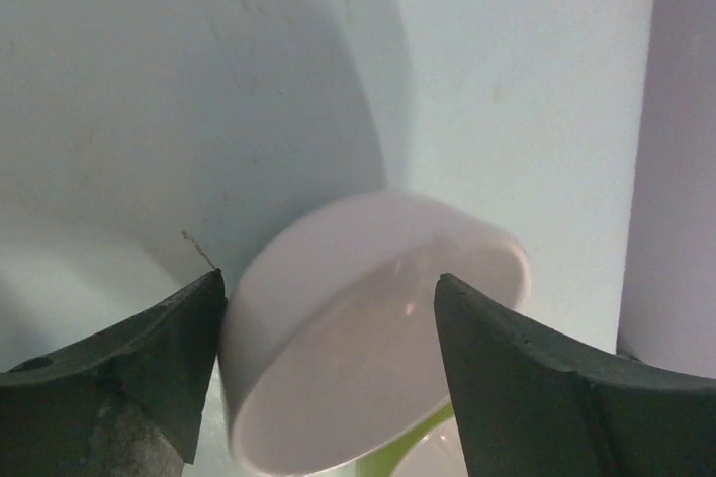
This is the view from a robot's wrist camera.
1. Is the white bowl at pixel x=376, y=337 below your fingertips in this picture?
yes
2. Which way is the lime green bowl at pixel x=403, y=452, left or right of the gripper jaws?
right
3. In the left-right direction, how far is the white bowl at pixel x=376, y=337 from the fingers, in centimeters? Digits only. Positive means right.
+1.9
